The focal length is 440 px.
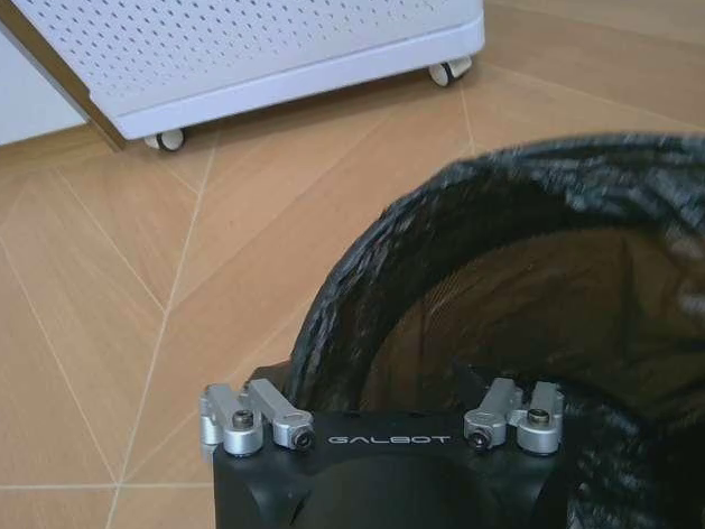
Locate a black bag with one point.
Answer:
(484,210)

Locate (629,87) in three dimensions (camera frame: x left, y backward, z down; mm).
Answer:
(-339, -538, -216)

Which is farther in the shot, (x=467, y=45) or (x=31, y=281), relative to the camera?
(x=31, y=281)

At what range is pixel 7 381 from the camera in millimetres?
547

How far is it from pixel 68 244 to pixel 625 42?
83.8 centimetres

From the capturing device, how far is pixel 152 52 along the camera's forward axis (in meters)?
0.581

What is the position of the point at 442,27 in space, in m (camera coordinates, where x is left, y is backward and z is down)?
(-0.112, -0.554, -0.297)

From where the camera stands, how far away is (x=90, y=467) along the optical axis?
0.450 metres

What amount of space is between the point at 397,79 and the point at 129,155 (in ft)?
1.525

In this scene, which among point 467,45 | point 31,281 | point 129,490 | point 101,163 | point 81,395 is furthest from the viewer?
point 101,163

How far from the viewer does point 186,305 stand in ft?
1.780

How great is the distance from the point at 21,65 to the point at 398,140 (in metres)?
0.563

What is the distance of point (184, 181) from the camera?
0.675 metres

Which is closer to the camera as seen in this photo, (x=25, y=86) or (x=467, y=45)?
(x=467, y=45)

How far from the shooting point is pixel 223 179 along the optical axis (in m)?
0.650

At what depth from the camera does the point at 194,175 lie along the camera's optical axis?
67.5 centimetres

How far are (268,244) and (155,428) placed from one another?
24.4 centimetres

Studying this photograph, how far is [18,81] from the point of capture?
66.8 cm
